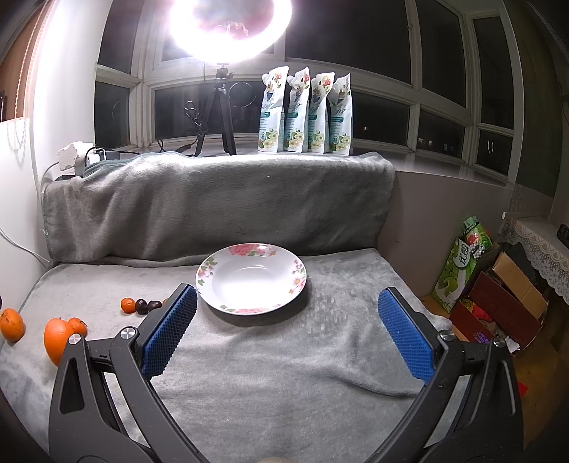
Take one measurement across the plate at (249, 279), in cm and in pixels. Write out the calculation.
Real size ≈ 17.7 cm
Opposite edges: (195, 279), (306, 279)
Size in the image = 306 − 195 = 111 px
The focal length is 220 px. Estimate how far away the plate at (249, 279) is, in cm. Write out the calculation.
Distance = focal length × real size ÷ size in the image = 220 × 17.7 ÷ 111 = 35.1 cm
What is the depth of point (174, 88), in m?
0.870
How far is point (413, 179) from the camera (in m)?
0.435
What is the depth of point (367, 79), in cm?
97.8
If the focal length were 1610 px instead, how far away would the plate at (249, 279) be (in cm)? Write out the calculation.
Distance = focal length × real size ÷ size in the image = 1610 × 17.7 ÷ 111 = 256.7 cm
